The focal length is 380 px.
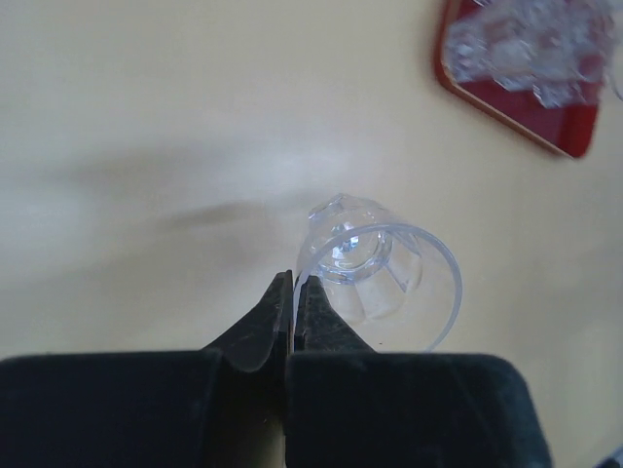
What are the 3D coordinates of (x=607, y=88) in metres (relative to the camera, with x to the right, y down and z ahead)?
(0.357, -0.184, 0.458)

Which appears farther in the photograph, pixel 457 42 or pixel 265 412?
pixel 457 42

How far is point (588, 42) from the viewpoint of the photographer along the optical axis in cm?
40.6

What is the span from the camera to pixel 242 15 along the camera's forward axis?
0.244 m

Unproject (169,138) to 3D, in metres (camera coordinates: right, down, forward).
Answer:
(-0.088, -0.061, 0.231)

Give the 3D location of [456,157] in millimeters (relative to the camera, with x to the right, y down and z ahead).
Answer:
(130, -75, 349)

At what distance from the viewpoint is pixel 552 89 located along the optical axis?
397 mm

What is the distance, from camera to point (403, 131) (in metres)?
0.317

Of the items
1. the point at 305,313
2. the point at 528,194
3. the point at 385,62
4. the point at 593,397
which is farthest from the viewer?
the point at 593,397

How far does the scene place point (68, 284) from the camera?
0.701ft

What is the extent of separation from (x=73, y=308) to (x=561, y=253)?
0.490 m

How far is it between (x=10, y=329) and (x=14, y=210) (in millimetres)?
64

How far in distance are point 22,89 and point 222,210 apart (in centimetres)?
12.1

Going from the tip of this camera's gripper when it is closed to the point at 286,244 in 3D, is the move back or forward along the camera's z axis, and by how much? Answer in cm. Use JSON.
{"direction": "forward", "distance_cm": 12.7}

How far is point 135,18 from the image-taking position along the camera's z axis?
21.6 cm

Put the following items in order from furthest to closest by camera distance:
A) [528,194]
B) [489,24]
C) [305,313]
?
[528,194] > [489,24] > [305,313]

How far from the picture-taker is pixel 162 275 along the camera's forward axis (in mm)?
238

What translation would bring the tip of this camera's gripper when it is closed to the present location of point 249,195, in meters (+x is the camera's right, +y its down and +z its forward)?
(-0.038, -0.046, 0.110)

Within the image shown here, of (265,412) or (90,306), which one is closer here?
(265,412)

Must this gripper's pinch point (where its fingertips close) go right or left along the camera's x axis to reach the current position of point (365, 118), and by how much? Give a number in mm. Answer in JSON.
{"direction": "right", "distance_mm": 46}

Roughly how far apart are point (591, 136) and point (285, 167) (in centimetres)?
35.9

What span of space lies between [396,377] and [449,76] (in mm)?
337

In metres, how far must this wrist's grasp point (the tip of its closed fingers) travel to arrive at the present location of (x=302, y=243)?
0.134

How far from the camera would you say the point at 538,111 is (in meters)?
0.395

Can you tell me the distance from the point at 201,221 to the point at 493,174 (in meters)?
0.286

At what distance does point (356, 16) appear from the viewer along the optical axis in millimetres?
284

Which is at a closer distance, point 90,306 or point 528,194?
point 90,306
